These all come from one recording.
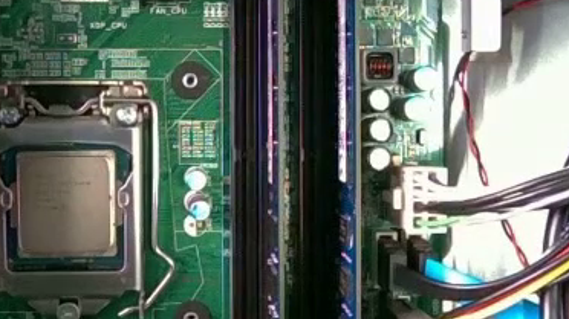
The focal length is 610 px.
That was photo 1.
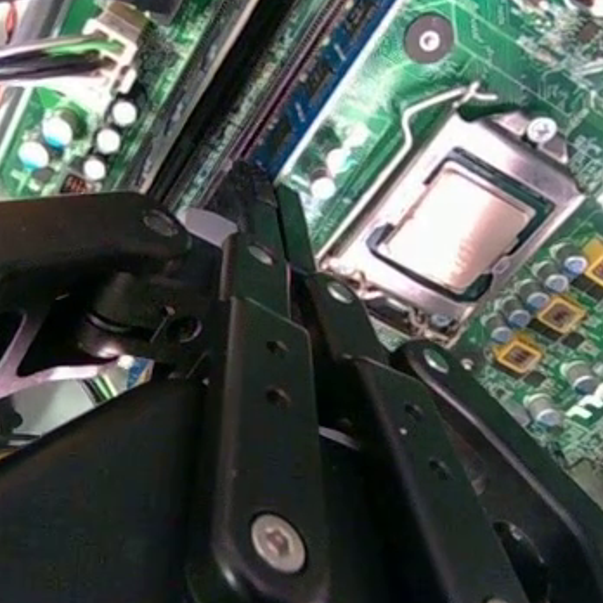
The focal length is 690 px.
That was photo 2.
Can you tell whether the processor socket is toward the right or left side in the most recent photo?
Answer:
right
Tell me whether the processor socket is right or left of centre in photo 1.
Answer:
left
